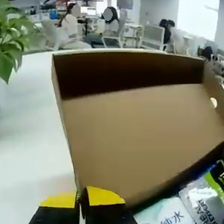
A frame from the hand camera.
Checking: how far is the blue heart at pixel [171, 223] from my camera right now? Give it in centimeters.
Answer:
14.5 cm
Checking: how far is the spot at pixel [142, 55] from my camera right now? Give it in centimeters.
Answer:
21.6 cm
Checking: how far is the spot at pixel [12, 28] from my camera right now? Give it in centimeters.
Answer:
29.4 cm
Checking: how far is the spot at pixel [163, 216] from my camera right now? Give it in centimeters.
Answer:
15.4 cm
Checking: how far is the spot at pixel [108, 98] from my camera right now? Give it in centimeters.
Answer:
20.7 cm
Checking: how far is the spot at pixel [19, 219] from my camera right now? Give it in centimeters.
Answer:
16.2 cm
